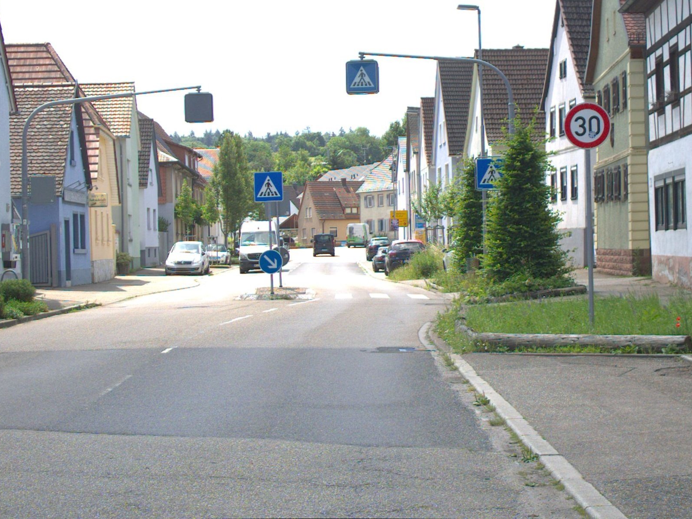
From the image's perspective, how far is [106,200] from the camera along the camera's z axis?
53649 millimetres

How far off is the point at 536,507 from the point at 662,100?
34.6m

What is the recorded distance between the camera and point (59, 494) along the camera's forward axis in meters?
8.78

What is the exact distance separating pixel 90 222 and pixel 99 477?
43.2 metres

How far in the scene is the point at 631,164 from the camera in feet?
144

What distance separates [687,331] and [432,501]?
31.1 ft

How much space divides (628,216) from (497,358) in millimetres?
27820

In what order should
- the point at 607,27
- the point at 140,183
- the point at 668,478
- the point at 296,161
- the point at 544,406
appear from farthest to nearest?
the point at 140,183
the point at 607,27
the point at 296,161
the point at 544,406
the point at 668,478

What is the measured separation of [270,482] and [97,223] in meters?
44.8

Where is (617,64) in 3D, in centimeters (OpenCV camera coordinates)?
(877, -624, 4791)

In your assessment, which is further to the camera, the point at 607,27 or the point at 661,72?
the point at 607,27

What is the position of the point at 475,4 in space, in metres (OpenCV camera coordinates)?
(3.83, -7.51, 44.08)

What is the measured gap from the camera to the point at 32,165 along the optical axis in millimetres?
48605

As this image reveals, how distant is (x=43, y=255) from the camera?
41992 millimetres

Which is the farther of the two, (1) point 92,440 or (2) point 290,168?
(2) point 290,168

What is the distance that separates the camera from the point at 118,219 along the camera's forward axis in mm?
60005

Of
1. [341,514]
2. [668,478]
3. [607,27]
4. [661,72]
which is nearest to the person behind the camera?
[341,514]

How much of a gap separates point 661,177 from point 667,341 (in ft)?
82.6

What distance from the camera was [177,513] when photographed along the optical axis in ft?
26.9

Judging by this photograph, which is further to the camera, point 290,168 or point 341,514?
point 290,168

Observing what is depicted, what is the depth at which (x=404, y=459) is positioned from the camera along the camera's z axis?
34.0 feet

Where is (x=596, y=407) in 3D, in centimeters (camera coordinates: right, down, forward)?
(218, 128, 1293)

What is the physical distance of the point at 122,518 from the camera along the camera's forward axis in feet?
26.2
